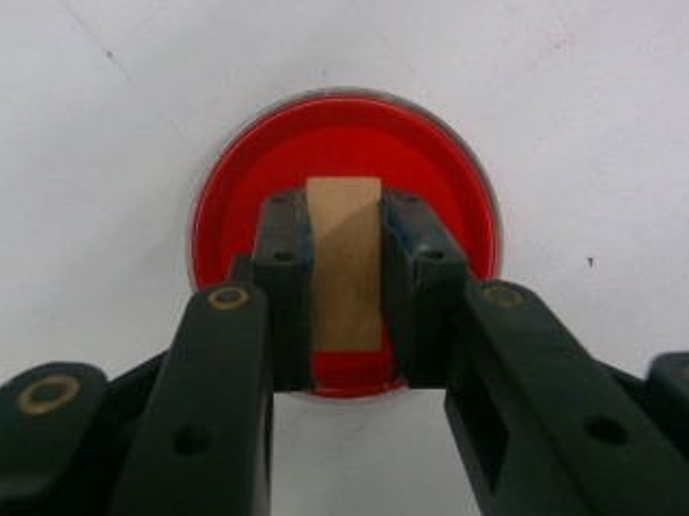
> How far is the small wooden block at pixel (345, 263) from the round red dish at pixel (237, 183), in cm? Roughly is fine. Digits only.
4
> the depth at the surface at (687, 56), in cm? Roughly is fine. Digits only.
13
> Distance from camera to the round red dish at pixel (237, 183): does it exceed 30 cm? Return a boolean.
false
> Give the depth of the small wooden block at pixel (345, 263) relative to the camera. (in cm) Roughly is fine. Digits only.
10
